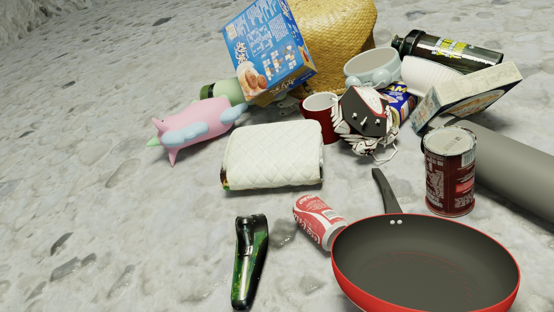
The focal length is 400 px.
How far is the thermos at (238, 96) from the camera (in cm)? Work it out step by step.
Edges: (205, 85), (280, 100)
Actual span across the view: about 19.4 cm
Span in the image = sqrt((280 - 205)^2 + (100 - 85)^2) = 76 px
Distance = focal length * actual span / span in the image = 400 * 19.4 / 76 = 102.1 cm
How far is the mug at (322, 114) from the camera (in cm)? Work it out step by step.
Edges: (325, 91), (325, 144)
Actual span across the view: about 11.1 cm
Span in the image = 144 - 91 = 53 px
Distance = focal length * actual span / span in the image = 400 * 11.1 / 53 = 83.8 cm
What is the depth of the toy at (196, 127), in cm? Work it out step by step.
Edges: (146, 145), (224, 95)
Actual span across the view: about 21.5 cm
Span in the image = sqrt((224 - 146)^2 + (145 - 95)^2) = 93 px
Distance = focal length * actual span / span in the image = 400 * 21.5 / 93 = 92.5 cm
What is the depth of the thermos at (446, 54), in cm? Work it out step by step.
Edges: (393, 36), (501, 62)
Actual span across the view: about 24.2 cm
Span in the image = sqrt((501 - 393)^2 + (62 - 36)^2) = 111 px
Distance = focal length * actual span / span in the image = 400 * 24.2 / 111 = 87.2 cm
